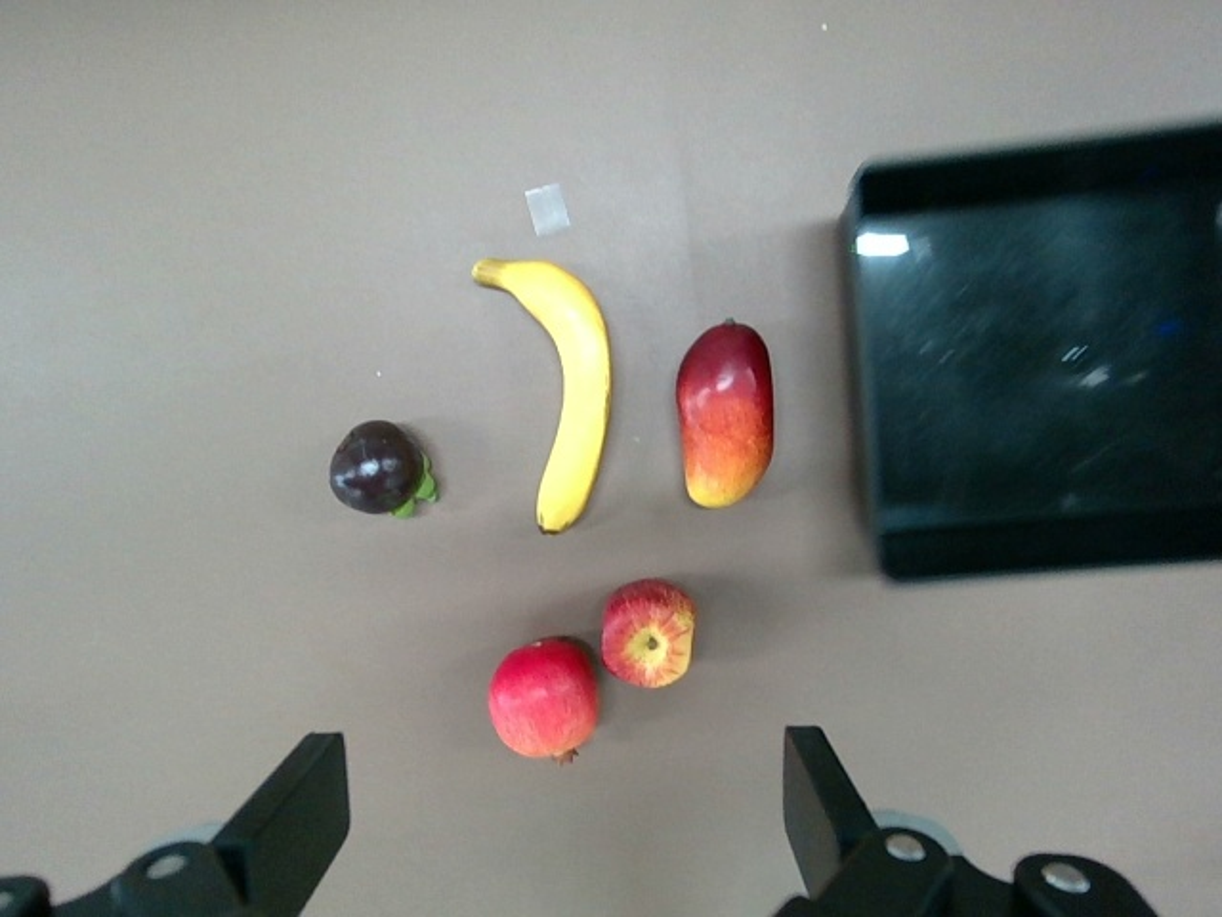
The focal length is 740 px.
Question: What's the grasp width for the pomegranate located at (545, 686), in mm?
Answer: About 74 mm across.

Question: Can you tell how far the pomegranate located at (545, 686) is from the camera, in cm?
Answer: Estimated at 48.9 cm.

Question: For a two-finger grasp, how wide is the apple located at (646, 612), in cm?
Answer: I'd put it at 5.9 cm.

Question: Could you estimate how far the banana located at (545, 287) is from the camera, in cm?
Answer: Maybe 47.7 cm.

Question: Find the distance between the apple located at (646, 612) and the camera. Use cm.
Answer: Around 48.6 cm.

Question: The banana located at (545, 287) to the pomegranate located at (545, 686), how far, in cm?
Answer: It comes to 26.1 cm.

